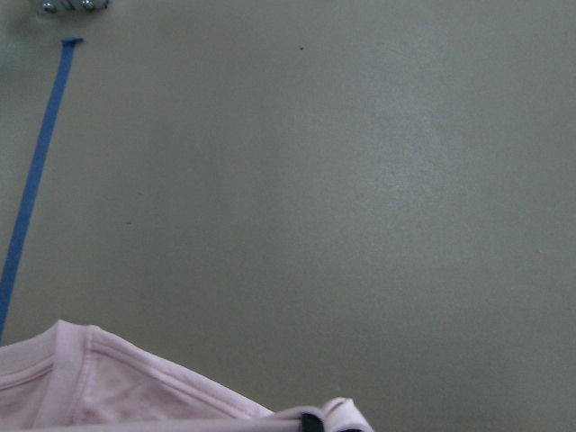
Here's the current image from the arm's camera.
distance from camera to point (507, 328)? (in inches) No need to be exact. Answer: 9
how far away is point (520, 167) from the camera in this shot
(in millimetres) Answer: 263
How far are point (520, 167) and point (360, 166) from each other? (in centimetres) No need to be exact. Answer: 10
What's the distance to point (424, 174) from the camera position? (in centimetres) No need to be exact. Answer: 27
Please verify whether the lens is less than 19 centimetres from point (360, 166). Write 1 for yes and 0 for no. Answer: 0
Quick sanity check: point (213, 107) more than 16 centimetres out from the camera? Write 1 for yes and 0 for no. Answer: 1
